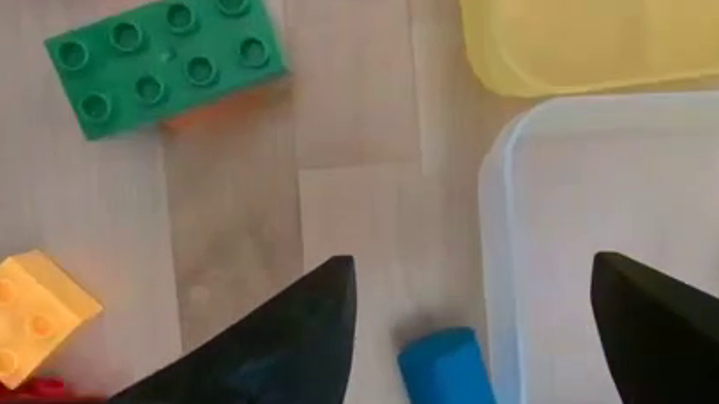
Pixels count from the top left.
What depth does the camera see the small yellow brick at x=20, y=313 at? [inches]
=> 7.9 inches
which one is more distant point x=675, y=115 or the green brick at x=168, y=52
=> Point x=675, y=115
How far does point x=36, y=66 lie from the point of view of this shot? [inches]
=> 8.5 inches
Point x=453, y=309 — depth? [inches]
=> 8.7 inches
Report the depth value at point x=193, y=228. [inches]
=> 8.6 inches
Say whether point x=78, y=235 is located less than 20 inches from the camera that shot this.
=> Yes
